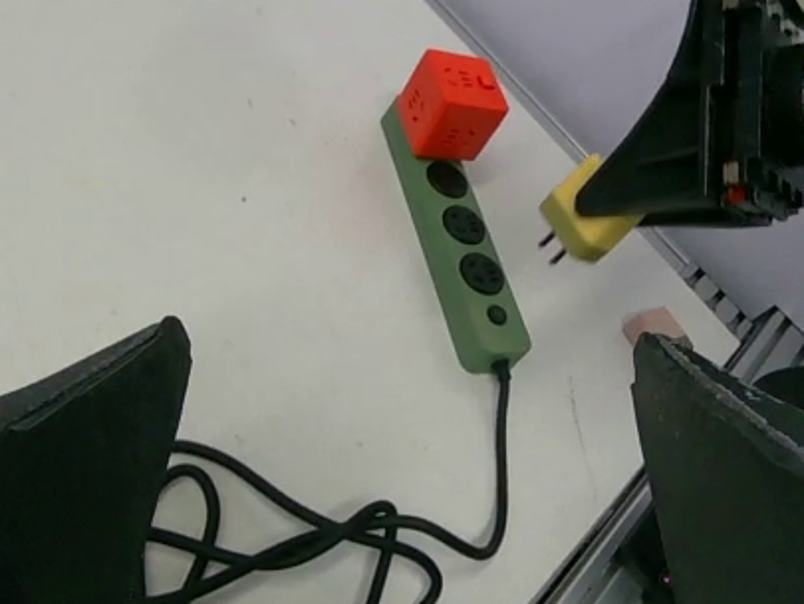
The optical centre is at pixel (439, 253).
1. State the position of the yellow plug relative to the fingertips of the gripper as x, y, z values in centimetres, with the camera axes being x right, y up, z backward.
(8.3, 2.5, -26.2)
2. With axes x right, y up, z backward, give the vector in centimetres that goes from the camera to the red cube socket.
(1.0, 10.9, -57.0)
